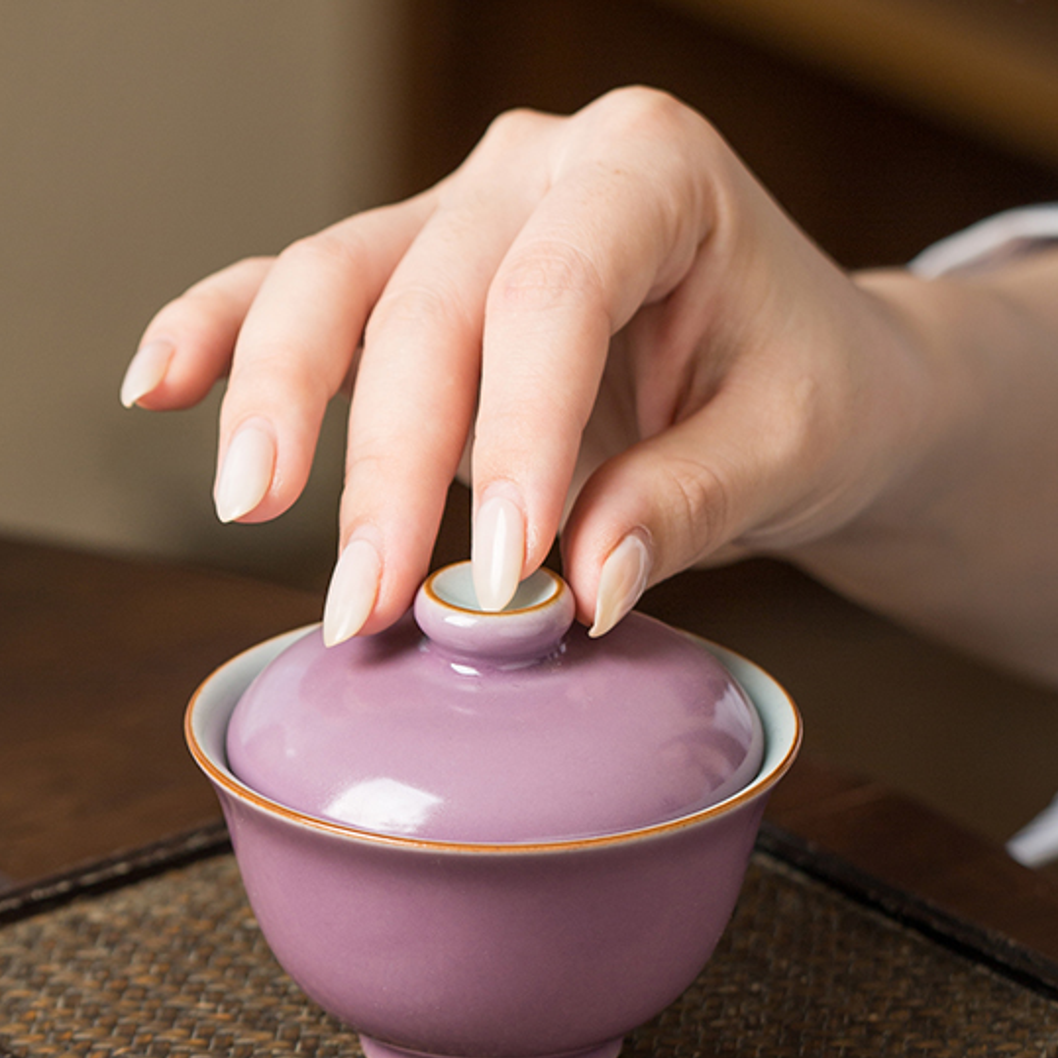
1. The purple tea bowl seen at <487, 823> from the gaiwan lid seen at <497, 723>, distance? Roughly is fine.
2 centimeters
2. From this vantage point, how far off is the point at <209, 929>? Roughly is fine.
55 centimeters
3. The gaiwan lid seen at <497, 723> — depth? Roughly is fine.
46 centimeters
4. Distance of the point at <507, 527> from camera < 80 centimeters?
yes
